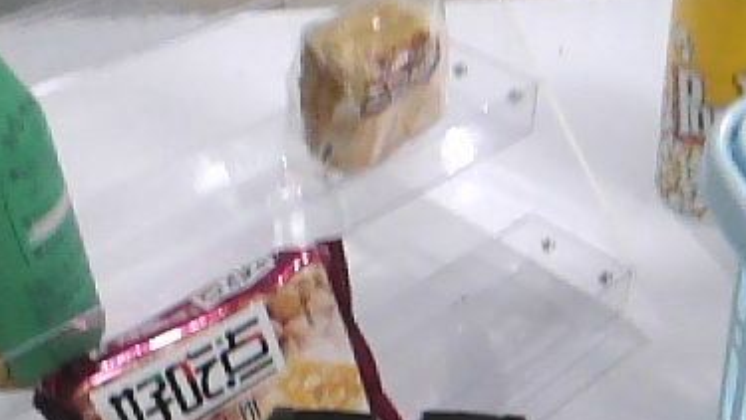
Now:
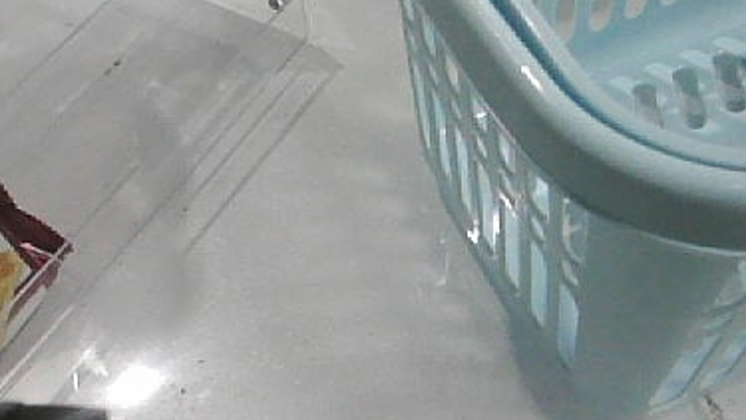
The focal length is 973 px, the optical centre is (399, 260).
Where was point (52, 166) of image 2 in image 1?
[399, 366]
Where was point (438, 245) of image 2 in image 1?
out of view
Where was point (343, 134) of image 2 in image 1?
[643, 397]
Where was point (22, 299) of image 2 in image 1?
out of view
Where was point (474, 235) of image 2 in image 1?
out of view
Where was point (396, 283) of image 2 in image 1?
out of view
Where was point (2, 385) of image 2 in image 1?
out of view
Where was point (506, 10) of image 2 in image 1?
out of view
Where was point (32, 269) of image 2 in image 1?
out of view
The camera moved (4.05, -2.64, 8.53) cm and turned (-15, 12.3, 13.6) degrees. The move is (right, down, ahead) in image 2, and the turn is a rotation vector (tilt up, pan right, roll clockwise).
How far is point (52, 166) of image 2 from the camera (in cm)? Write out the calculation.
Same point in image 1: (399, 366)
Lens distortion: small
Without the rotation = (399, 366) rotated by (15, -12.3, -13.6) degrees = (182, 133)
Disparity in x = 182 - 52 = 130 px
Pixels from centre = 182 - 399 = -217 px
Depth = (focal length * move right - pixels from centre * move ahead) / disparity = (973 * 4.05 - (-217) * 8.53) / 130 = (3940.65 - (-1851.01)) / 130 = 5791.66 / 130 = 44.6 cm
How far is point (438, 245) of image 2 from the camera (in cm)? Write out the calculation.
Same point in image 1: out of view, so can't triangulate
Depth: about 41.9 cm
